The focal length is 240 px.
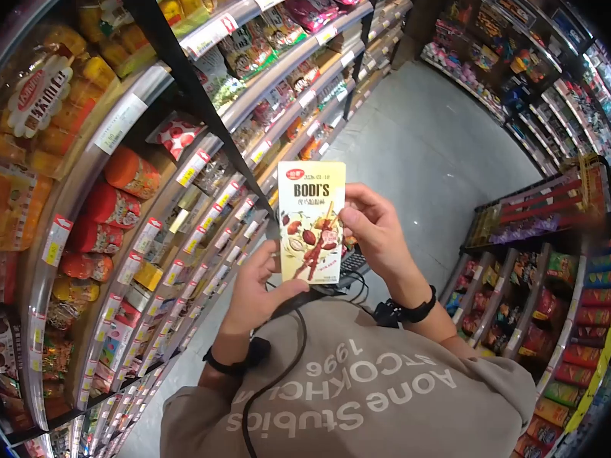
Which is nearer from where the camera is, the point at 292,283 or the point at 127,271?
the point at 292,283

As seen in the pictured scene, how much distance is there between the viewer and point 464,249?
1.489 meters

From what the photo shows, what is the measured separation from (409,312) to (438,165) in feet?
5.827

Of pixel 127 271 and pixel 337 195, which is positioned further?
pixel 127 271

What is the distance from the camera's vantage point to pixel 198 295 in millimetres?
1147

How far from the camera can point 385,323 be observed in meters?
0.342

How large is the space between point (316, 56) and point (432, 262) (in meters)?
1.523

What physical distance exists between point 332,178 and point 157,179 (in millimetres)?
431

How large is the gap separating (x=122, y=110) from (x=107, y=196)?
20.2cm

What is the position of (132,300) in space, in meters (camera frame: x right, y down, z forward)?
(-0.598, 0.249, 0.627)

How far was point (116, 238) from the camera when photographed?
0.435 meters

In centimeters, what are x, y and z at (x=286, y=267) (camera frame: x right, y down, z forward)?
(-2.3, 4.6, 28.0)

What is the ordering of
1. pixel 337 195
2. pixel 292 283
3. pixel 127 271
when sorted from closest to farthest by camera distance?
pixel 337 195
pixel 292 283
pixel 127 271

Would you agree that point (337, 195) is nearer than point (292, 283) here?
Yes

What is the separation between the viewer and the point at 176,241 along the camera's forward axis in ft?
2.297

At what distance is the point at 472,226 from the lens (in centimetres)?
151.7

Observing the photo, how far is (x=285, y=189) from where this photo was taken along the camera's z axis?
0.245 meters

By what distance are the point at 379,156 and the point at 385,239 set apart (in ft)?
5.290

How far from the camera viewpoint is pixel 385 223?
0.281 m

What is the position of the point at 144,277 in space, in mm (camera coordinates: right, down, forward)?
(-532, 158, 633)

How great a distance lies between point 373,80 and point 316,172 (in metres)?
1.971

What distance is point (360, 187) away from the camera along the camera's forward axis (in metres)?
0.281

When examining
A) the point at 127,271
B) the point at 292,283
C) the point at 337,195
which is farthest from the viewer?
the point at 127,271
